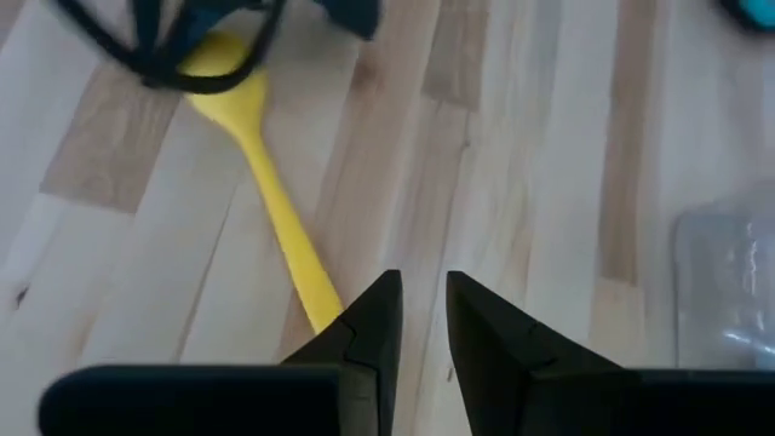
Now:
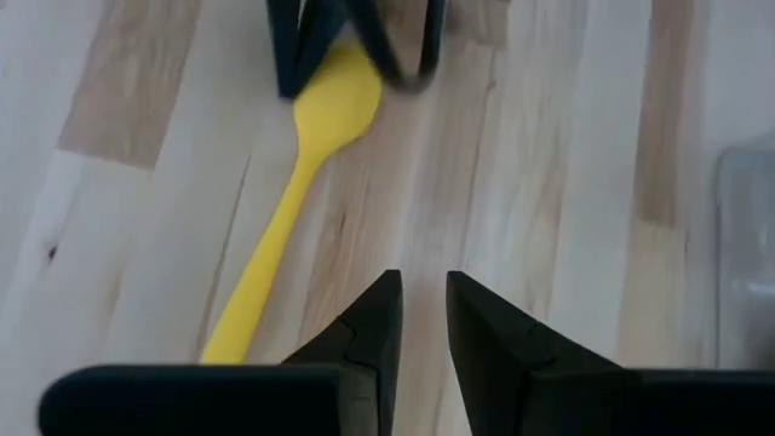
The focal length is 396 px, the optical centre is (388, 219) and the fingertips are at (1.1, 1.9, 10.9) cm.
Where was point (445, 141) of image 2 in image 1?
[419, 198]
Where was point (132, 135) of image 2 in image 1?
[115, 181]
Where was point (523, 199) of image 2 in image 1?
[493, 254]
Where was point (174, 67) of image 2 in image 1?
[162, 121]
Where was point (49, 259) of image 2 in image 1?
[17, 302]
